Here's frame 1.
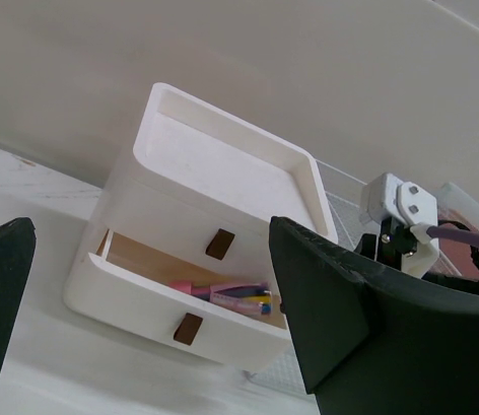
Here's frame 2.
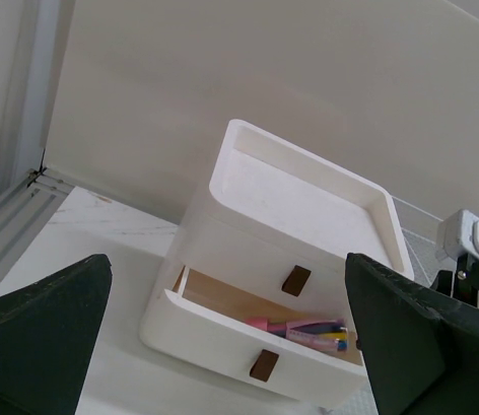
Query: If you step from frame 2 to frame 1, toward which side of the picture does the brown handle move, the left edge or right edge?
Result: left edge
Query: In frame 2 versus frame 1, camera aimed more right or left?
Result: left
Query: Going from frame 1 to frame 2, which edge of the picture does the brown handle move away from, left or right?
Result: left
